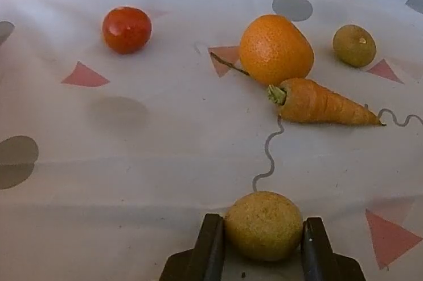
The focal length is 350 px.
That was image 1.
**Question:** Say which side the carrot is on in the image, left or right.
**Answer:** right

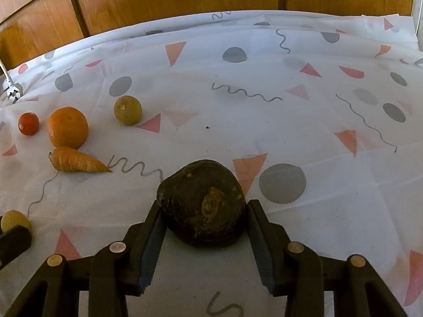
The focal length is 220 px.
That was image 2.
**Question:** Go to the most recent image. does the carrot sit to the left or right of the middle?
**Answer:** left

